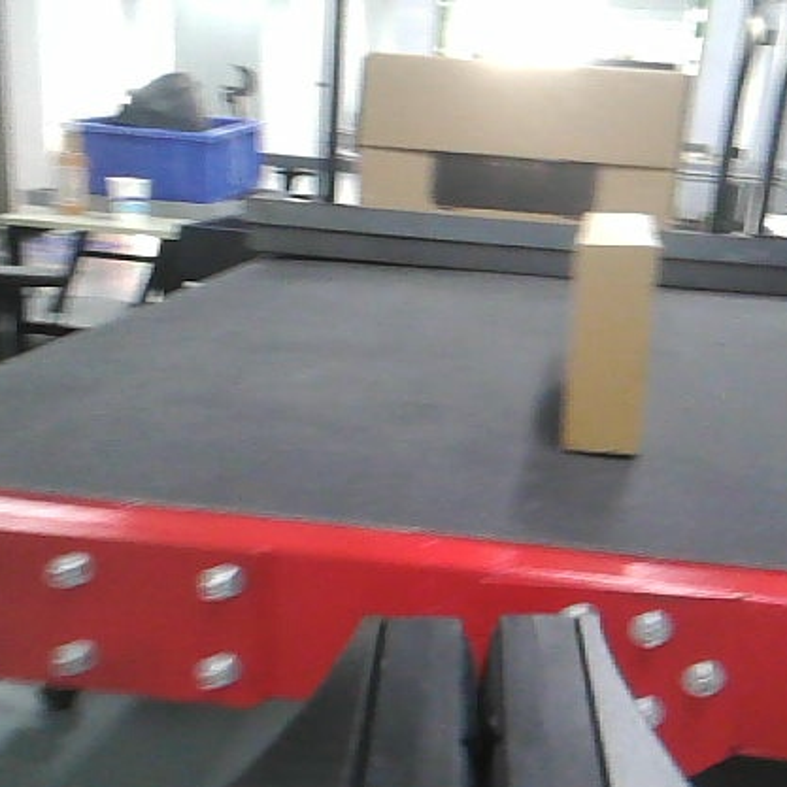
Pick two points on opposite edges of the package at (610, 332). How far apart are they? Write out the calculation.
Actual size ≈ 4.9 cm
Opposite edges: (569, 329), (650, 336)
Size in pixels = √((650 − 569)² + (336 − 329)²) = 81 px
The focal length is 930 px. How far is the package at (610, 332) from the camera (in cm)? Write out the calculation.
Depth = focal length × actual size ÷ size in pixels = 930 × 4.9 ÷ 81 = 56.3 cm
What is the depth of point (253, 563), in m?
0.46
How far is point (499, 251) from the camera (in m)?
1.25
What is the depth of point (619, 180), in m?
1.23
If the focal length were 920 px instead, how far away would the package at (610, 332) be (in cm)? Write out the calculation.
Depth = focal length × actual size ÷ size in pixels = 920 × 4.9 ÷ 81 = 55.7 cm
